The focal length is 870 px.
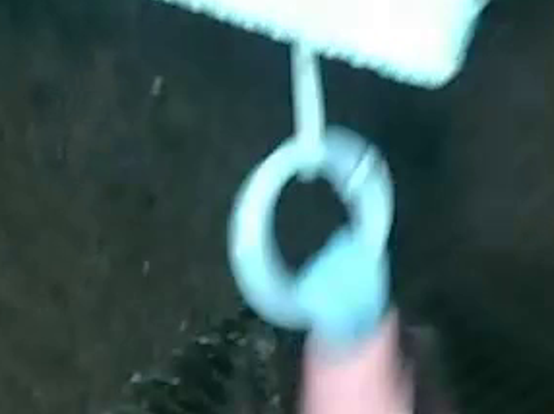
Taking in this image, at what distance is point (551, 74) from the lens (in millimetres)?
123

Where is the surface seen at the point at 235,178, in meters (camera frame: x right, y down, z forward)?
(-0.006, -0.004, 0.132)

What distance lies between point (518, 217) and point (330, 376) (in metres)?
0.04

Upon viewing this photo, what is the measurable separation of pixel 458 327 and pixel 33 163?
6.6 cm

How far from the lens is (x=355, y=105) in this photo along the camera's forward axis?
12.7 cm

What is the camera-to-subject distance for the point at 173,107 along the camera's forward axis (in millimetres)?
130

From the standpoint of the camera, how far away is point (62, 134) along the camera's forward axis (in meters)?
0.13

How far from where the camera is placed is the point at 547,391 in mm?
101

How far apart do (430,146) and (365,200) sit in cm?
1.3

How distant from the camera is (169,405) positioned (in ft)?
0.35

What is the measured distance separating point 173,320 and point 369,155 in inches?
1.60

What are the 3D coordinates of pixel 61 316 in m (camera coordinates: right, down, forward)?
(-0.033, 0.017, 0.142)

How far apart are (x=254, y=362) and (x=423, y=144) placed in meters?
0.04

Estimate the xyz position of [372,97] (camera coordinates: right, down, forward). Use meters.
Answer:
(0.014, -0.016, 0.126)

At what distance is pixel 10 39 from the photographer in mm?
130

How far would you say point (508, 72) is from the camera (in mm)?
123

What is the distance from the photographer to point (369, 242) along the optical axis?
0.13 meters
